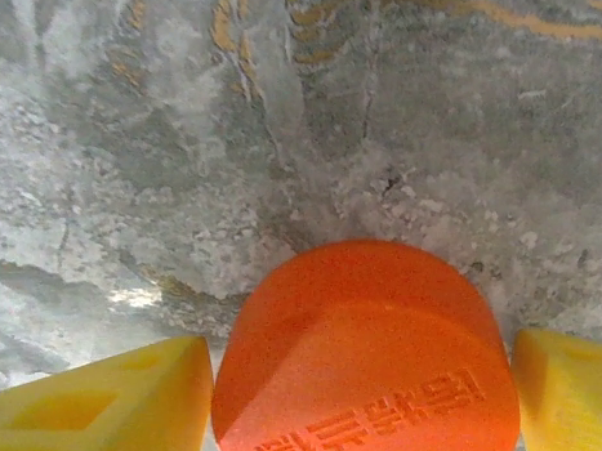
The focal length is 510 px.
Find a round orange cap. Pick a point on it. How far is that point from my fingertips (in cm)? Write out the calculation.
Where the fingertips would meet: at (361, 357), depth ≈ 9.3 cm
Round orange cap: at (364, 366), depth ≈ 7.8 cm
Forward = object depth − fingertip depth = 7.8 − 9.3 = -1.5 cm
Right of the fingertips ≈ 0.0 cm
Down from the fingertips ≈ -0.4 cm
Total distance = √(forward² + right² + down²) = √((-1.5)² + 0.0² + (-0.4)²) = 1.6 cm
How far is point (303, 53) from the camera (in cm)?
7.8
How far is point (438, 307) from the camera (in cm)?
7.7
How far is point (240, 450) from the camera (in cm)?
8.5
